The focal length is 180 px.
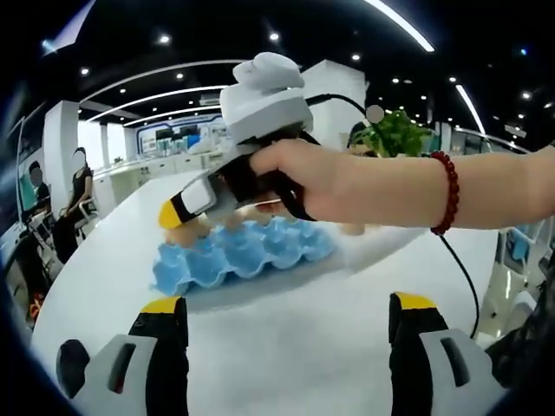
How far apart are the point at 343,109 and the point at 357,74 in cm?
108.0

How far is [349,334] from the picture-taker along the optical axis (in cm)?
14.1

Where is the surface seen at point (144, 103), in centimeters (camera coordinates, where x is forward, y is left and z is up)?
(388.1, 454.0, 352.6)

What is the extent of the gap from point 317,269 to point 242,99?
21.5 cm

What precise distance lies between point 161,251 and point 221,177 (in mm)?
169

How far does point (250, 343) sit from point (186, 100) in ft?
22.68

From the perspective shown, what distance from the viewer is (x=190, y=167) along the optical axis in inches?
94.52

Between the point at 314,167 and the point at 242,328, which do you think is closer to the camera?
the point at 314,167

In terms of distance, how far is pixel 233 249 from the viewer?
22.1cm

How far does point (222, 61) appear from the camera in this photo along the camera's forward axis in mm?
2735

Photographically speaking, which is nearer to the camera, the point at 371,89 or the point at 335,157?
the point at 335,157

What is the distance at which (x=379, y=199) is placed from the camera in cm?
12.3

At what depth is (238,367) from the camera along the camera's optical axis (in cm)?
11.1

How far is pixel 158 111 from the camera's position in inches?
179.08

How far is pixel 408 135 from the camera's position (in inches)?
25.80

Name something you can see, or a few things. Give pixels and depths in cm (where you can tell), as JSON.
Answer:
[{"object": "green plant", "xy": [395, 134], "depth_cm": 66.2}, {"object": "blue egg tray", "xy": [243, 253], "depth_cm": 22.3}, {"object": "tan egg", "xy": [186, 230], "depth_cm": 17.7}, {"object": "white table", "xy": [303, 338], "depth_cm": 14.2}, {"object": "black cable", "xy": [466, 275]}]

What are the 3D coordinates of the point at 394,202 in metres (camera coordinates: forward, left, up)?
(0.121, -0.083, 0.007)

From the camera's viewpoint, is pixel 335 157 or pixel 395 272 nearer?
pixel 335 157
